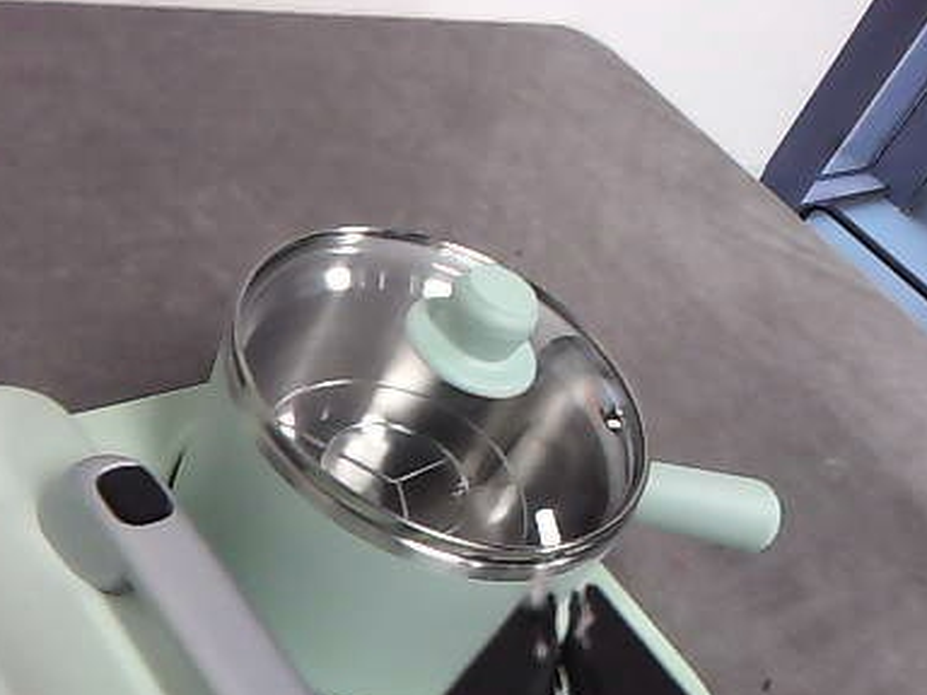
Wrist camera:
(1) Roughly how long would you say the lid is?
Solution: 15.0 cm
